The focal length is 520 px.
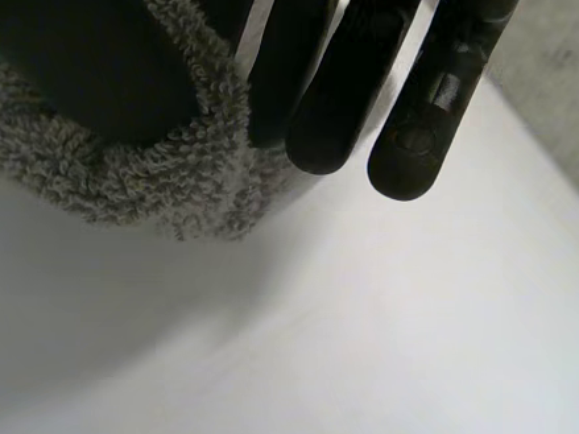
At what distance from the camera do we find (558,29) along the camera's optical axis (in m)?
0.577

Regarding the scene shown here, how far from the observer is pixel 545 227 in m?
0.532

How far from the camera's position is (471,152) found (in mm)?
519

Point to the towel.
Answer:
[143, 177]

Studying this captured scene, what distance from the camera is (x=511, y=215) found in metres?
0.505

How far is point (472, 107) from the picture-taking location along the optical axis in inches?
22.25

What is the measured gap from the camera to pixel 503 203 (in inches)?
19.97

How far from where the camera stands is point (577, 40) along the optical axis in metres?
0.572

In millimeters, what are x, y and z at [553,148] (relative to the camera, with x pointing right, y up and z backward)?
(300, 79, -614)

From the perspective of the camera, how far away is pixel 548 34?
1.915 feet

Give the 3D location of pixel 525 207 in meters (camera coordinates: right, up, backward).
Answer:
(0.230, 0.010, -0.528)
